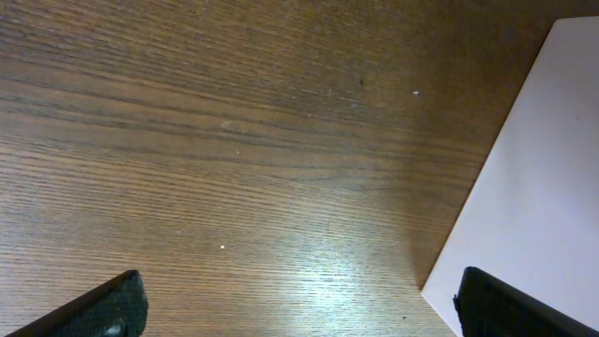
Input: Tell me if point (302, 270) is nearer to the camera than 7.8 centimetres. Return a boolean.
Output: False
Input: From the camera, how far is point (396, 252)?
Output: 21 centimetres.
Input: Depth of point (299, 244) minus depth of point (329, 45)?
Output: 3 centimetres.
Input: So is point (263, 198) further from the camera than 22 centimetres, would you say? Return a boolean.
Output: False
